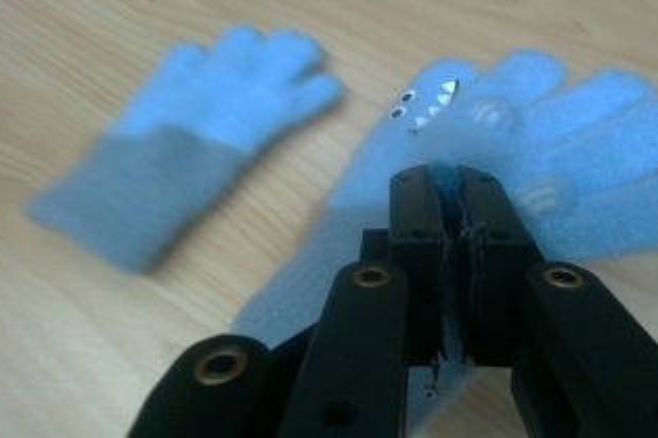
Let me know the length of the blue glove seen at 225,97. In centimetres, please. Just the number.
12.7

